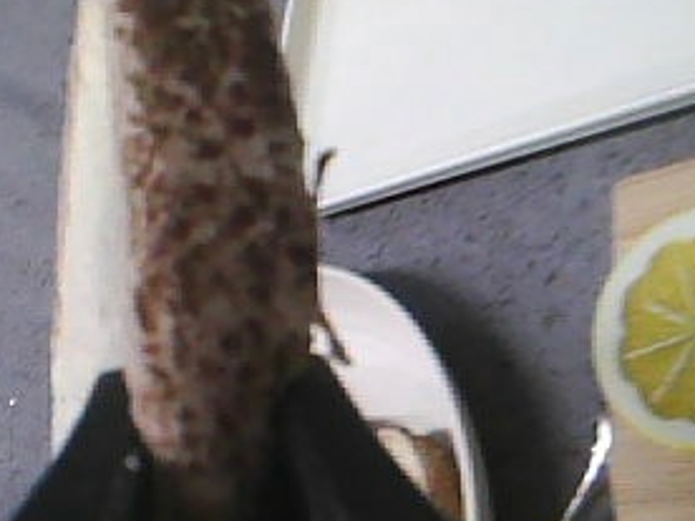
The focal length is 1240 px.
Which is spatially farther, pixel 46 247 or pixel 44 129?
pixel 44 129

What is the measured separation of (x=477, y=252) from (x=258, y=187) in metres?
0.28

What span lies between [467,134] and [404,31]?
6.6cm

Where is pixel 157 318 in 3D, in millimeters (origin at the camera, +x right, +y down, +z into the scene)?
(-16, 5, 103)

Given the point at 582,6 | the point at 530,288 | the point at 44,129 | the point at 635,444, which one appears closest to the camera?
the point at 635,444

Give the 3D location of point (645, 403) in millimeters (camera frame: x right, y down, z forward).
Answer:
(67, 32, 300)

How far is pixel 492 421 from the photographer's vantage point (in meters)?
0.35

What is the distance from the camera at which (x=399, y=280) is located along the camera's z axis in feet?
1.32

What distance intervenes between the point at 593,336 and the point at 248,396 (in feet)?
0.81

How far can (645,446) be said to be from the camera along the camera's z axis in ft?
0.98

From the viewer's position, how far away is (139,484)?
92 millimetres

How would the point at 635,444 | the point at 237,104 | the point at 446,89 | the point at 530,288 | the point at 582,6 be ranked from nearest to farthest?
the point at 237,104 < the point at 635,444 < the point at 530,288 < the point at 582,6 < the point at 446,89

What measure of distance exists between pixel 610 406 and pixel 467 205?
103 millimetres

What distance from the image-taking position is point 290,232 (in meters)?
0.11

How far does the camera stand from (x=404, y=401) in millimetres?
369

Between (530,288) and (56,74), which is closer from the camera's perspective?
(530,288)

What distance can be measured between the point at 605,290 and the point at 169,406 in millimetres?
228

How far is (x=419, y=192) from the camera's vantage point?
16.40 inches

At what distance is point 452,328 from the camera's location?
37.7 centimetres

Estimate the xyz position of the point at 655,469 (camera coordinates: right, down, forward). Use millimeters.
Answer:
(68, 46, 296)

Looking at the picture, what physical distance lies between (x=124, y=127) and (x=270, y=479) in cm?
3.4

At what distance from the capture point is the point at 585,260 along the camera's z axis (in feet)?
1.16
